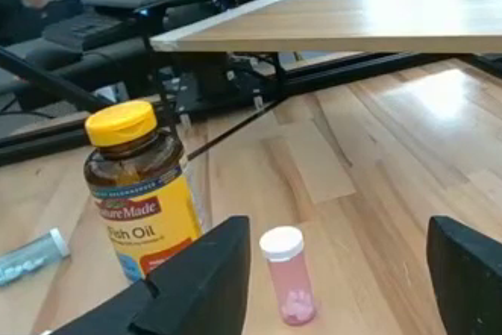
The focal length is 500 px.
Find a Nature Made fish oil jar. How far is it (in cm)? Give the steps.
Pixel: (135, 162)
Edges: (96, 204), (183, 169)
Apparent size = √((183 − 96)² + (204 − 169)²) = 94 px
Physical size ≈ 6.0 cm
Distance from the camera = focal length × physical size / apparent size = 500 × 6.0 / 94 = 31.9 cm
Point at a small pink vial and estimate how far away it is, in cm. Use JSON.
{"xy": [282, 244], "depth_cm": 29.3}
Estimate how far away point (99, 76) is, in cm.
94.4
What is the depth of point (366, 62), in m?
0.750
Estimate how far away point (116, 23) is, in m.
1.062
